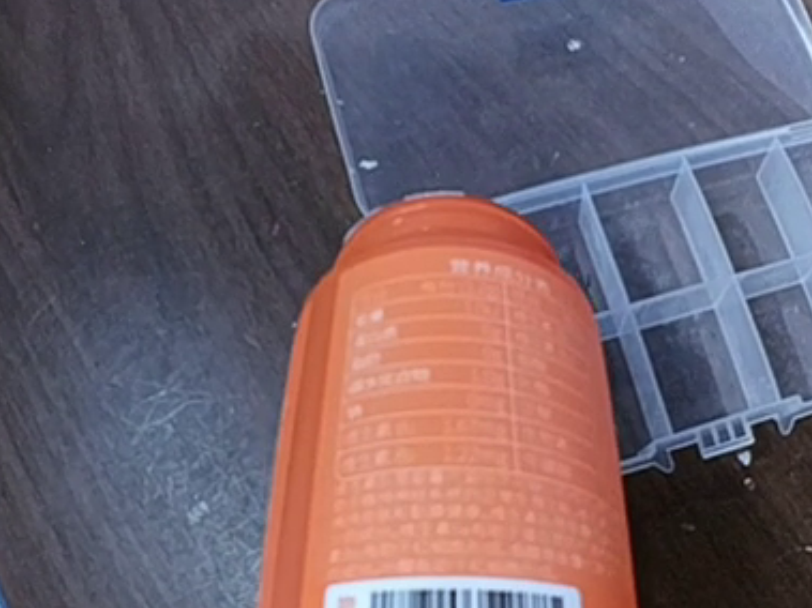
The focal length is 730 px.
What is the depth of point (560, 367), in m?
0.094
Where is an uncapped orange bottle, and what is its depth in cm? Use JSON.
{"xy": [455, 572], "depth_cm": 7.3}
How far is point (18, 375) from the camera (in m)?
0.190
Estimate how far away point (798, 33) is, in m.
0.180
